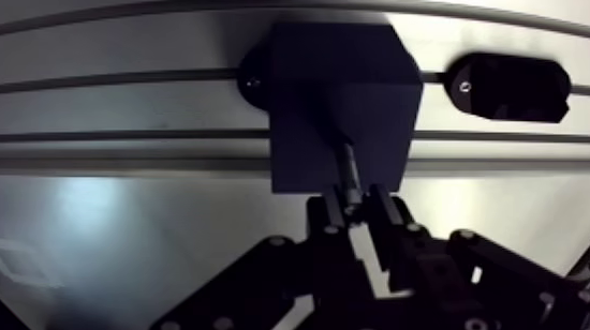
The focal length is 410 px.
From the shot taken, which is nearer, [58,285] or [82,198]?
[82,198]

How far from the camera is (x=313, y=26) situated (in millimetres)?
231

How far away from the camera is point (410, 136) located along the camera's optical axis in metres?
0.209

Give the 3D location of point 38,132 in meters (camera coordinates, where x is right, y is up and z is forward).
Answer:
(-0.209, 0.026, 0.289)

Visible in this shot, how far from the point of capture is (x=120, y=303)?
461 millimetres

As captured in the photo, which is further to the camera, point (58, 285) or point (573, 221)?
point (58, 285)

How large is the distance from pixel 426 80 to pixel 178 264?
29.0cm

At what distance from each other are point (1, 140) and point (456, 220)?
41.4 cm

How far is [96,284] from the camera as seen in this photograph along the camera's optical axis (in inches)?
16.92

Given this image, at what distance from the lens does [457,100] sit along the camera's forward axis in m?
0.264

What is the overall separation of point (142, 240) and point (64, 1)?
23.4cm

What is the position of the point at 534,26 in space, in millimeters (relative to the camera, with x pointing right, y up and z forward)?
(165, 94, 236)

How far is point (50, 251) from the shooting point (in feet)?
1.268

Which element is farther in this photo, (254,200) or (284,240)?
(254,200)

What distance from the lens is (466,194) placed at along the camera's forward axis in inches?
12.91

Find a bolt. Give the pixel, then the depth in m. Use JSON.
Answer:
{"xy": [347, 164], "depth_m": 0.193}

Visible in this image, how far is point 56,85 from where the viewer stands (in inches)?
10.37

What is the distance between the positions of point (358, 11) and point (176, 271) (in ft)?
1.024
